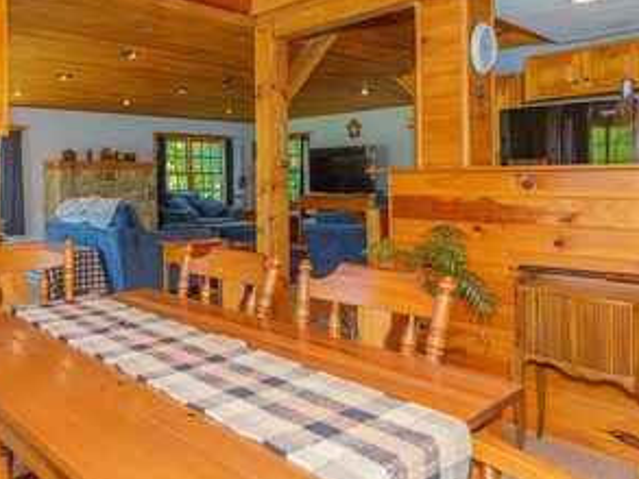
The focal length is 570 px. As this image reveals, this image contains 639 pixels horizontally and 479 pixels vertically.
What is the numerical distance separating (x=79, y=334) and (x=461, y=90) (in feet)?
6.97

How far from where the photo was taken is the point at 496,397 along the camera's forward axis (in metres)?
1.31

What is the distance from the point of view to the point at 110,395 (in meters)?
1.20

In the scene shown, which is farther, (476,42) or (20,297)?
(476,42)

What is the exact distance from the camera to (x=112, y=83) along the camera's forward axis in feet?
20.1

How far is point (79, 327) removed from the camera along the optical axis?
5.45 feet

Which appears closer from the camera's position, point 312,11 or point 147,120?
point 312,11

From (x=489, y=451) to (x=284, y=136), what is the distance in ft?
9.12

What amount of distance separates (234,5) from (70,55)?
219 centimetres

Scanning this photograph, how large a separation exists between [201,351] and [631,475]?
1882 mm

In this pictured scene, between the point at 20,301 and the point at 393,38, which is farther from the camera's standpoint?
the point at 393,38

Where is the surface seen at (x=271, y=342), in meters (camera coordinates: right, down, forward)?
(-0.15, 0.27, 1.60)

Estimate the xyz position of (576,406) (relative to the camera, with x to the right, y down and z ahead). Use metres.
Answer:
(1.06, 0.69, 2.78)

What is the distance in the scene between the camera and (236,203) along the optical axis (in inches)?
415

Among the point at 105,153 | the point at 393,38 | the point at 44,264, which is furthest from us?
the point at 105,153

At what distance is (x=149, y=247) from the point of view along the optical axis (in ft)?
15.6

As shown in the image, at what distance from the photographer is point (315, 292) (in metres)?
1.77

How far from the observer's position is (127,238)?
15.1ft

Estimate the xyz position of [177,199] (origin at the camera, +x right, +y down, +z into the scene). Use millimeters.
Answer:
(-2339, -665, 8977)

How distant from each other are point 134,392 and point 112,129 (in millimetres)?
7962

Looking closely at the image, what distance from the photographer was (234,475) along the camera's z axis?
3.06ft

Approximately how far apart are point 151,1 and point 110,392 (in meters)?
2.54

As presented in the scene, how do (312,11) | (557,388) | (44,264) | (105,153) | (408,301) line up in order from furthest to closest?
(105,153) > (312,11) > (557,388) > (44,264) > (408,301)
